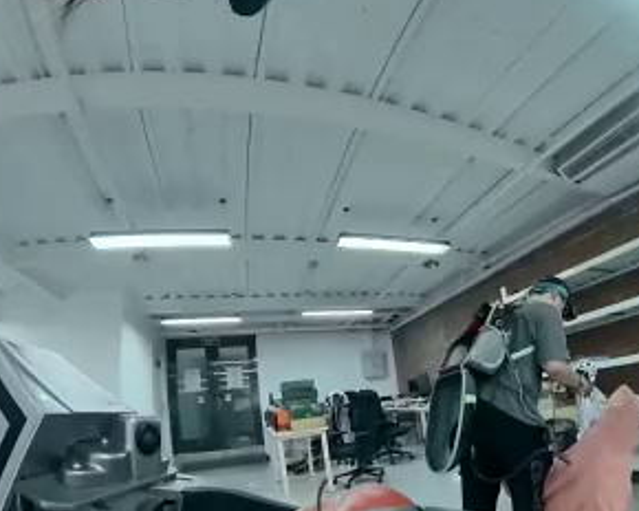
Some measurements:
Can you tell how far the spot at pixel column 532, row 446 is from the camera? 87 cm
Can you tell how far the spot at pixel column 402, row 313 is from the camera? 541 cm
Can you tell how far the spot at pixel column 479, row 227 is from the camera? 339 cm
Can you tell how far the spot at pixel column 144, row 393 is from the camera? 453 cm
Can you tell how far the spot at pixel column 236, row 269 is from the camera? 425 cm
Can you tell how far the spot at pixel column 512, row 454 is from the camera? 90 cm
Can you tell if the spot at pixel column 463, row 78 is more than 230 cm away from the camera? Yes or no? no
